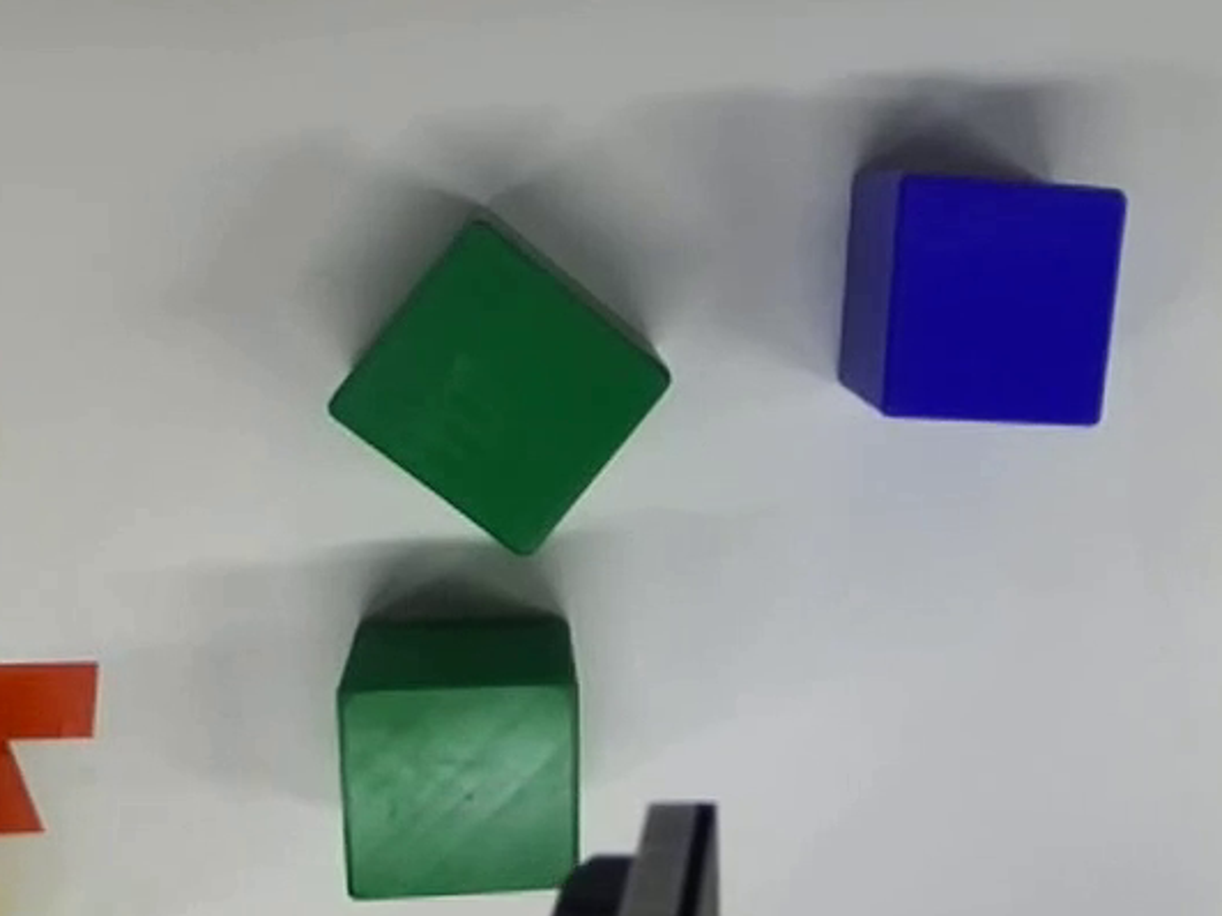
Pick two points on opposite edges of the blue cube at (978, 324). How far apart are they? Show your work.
True size ≈ 4.9 cm
Endpoints: (971, 419), (991, 179)
Size in the image = √((991 - 971)² + (419 - 179)²) = 241 px
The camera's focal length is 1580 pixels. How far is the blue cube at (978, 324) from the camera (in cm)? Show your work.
Depth = focal length × true size / size in the image = 1580 × 4.9 / 241 = 32.1 cm
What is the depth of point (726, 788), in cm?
40.4
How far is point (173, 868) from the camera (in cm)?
38.1
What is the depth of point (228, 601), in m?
0.364
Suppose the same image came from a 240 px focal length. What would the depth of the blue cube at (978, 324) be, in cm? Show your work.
Depth = focal length × true size / size in the image = 240 × 4.9 / 241 = 4.9 cm
